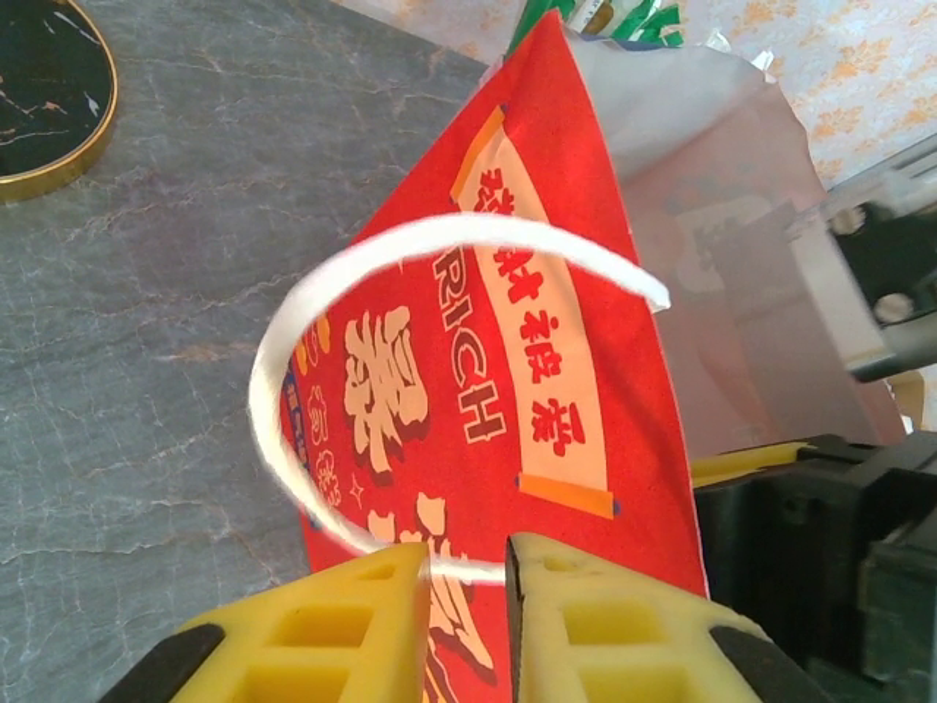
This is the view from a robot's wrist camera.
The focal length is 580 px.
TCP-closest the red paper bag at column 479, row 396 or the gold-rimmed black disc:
red paper bag
